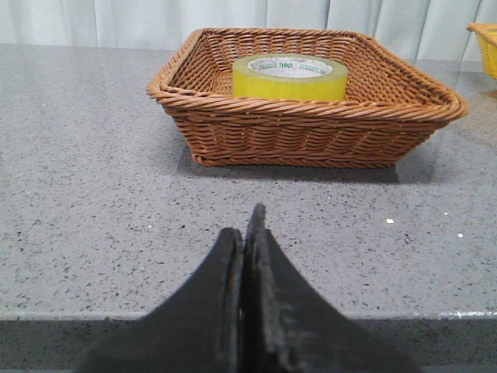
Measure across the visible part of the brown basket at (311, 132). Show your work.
True size: about 23.1 cm
Opposite edges: (150, 96), (463, 100)
Size in the image = sqrt((463 - 150)^2 + (100 - 96)^2) = 313 px
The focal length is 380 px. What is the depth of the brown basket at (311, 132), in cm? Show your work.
Depth = focal length * true size / size in the image = 380 * 23.1 / 313 = 28.0 cm
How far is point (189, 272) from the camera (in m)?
0.207
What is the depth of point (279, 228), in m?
0.246
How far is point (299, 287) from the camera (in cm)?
7.4
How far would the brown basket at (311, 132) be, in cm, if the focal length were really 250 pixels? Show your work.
Depth = focal length * true size / size in the image = 250 * 23.1 / 313 = 18.5 cm
